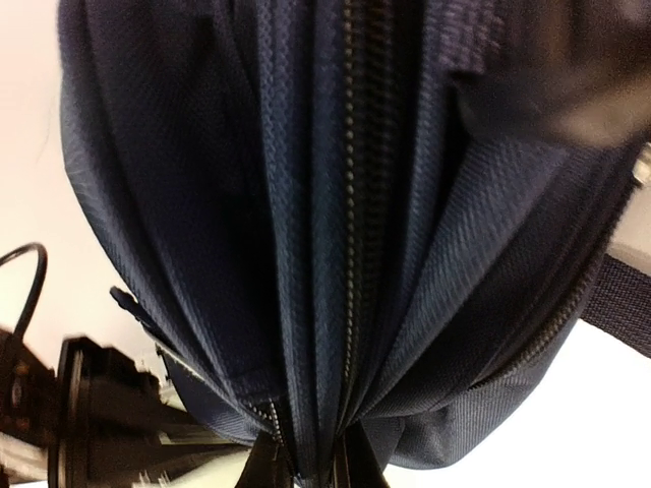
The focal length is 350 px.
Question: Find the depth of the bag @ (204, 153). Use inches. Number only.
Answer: 2.4

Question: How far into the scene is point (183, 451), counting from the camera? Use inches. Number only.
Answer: 5.0

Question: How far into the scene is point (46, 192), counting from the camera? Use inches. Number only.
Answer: 21.0

